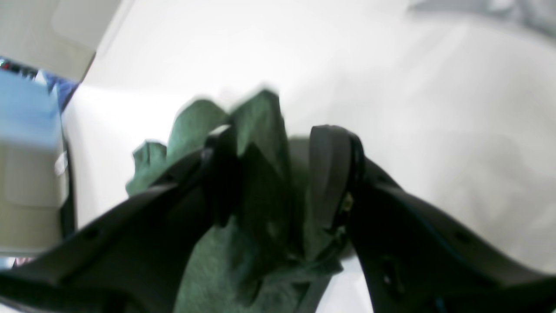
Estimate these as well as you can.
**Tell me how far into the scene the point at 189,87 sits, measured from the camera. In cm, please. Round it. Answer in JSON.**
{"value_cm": 28}

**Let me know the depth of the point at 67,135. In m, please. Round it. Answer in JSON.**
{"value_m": 0.58}

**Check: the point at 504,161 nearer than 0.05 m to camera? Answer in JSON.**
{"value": false}

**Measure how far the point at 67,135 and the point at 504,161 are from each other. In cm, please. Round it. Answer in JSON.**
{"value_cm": 79}

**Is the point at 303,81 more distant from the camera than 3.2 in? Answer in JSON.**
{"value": true}

